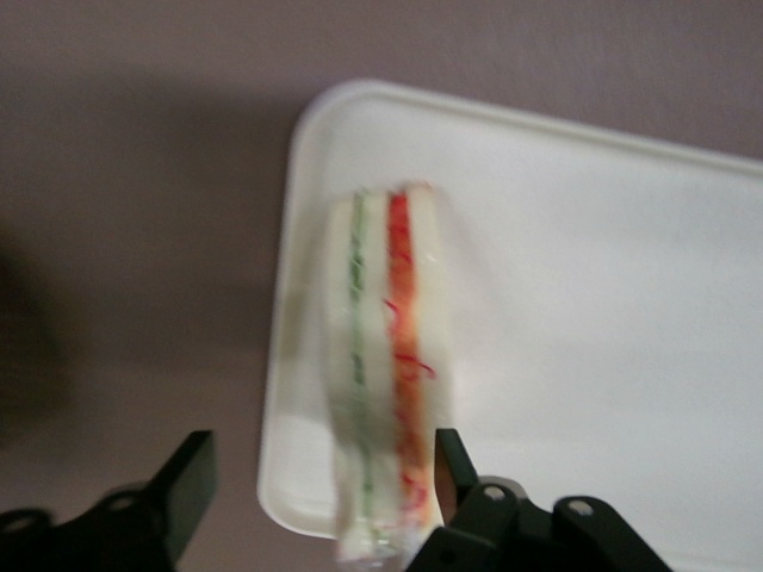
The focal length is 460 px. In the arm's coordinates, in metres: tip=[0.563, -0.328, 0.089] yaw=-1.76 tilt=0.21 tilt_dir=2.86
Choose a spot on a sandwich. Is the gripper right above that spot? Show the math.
Sandwich: at (384, 381)
Where the gripper would land: (353, 414)
Gap right in the picture: about 0.011 m
Gap up in the picture: about 0.010 m
Picture right, in the arm's axes = (cos(yaw), sin(yaw)) = (cos(-1.76), sin(-1.76)) = (-0.188, -0.982)
Picture up, in the arm's axes = (-sin(yaw), cos(yaw)) = (0.982, -0.188)
Move = gap right * picture right + gap up * picture up = 0.011 * (-0.188, -0.982) + 0.010 * (0.982, -0.188) = (0.008, -0.013) m
Goal = tip + move = (0.563, -0.328) + (0.008, -0.013) = (0.571, -0.341) m
Distance to move = sqrt(0.008^2 + (-0.013)^2) = 0.015 m
Lined up (within 0.02 m)? 0.015 < 0.02, so yes
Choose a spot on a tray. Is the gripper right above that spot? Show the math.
Tray: at (595, 310)
Where the gripper would land: (353, 414)
Gap right in the picture: about 0.121 m
Gap up in the picture: about 0.010 m
Picture right, in the arm's axes = (cos(yaw), sin(yaw)) = (cos(-1.76), sin(-1.76)) = (-0.188, -0.982)
Picture up, in the arm's axes = (-sin(yaw), cos(yaw)) = (0.982, -0.188)
Move = gap right * picture right + gap up * picture up = 0.121 * (-0.188, -0.982) + 0.010 * (0.982, -0.188) = (-0.013, -0.121) m
Goal = tip + move = (0.563, -0.328) + (-0.013, -0.121) = (0.550, -0.449) m
Distance to move = sqrt((-0.013)^2 + (-0.121)^2) = 0.122 m
Lined up (within 0.02 m)? 0.122 >= 0.02, so no
